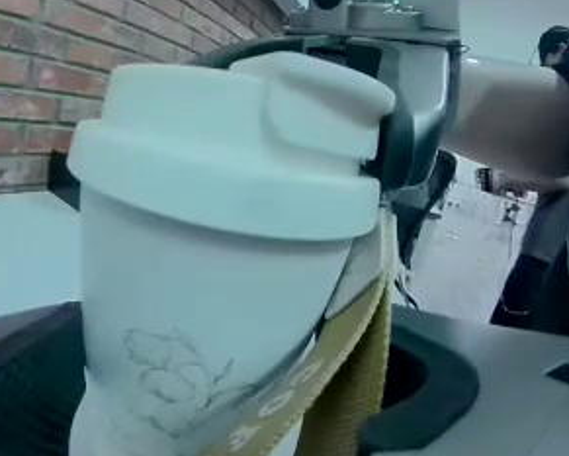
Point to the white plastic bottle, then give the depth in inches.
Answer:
(192, 327), 2.5 inches
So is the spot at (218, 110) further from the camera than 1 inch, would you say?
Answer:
yes
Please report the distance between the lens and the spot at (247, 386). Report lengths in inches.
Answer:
3.0 inches
